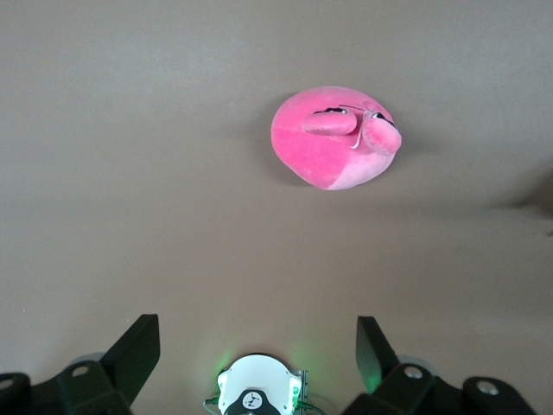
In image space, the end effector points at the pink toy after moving up.
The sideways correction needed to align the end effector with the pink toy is 7.2 centimetres to the right.
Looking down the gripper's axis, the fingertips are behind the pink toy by 23.6 centimetres.
